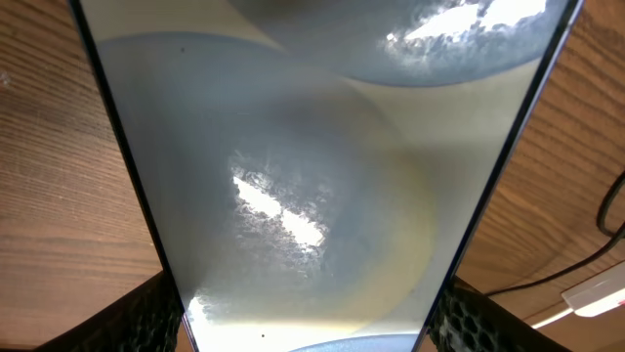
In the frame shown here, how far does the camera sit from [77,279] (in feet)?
0.789

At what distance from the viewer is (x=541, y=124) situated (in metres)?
0.200

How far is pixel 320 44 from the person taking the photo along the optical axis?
5.1 cm

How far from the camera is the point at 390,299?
84mm

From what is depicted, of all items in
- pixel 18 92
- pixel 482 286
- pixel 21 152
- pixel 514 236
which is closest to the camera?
pixel 18 92

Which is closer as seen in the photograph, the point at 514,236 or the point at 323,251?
the point at 323,251

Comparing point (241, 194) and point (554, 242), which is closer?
point (241, 194)

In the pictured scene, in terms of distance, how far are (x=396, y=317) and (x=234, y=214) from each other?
0.054 metres

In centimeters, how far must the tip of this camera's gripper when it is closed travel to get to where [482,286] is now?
33.7

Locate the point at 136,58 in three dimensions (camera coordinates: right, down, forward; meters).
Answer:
(-0.030, -0.020, 0.053)

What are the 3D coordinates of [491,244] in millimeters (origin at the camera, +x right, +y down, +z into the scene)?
(167, 64, 295)

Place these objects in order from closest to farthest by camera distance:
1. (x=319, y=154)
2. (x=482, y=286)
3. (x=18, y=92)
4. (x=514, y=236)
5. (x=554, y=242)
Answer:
1. (x=319, y=154)
2. (x=18, y=92)
3. (x=514, y=236)
4. (x=554, y=242)
5. (x=482, y=286)

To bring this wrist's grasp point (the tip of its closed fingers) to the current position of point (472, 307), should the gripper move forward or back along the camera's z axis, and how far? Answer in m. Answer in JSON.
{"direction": "back", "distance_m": 0.021}

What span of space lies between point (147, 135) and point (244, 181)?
0.020 m

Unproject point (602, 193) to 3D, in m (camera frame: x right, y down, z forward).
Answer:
(0.242, 0.014, 0.263)

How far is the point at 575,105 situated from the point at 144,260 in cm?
31.1

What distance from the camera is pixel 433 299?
85mm

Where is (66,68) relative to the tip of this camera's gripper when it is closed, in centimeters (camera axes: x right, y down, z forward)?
(-10.7, -8.1, 4.2)

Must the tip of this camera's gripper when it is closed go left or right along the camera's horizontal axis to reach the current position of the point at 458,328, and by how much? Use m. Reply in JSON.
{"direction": "right", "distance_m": 0.038}

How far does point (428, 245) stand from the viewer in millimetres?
74

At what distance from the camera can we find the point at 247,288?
8.4cm

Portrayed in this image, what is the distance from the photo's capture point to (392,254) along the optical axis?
7.6cm

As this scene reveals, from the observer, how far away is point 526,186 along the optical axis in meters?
0.242

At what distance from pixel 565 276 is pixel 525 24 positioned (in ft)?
1.447

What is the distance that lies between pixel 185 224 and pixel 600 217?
0.366 meters

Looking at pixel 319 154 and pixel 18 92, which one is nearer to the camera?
pixel 319 154
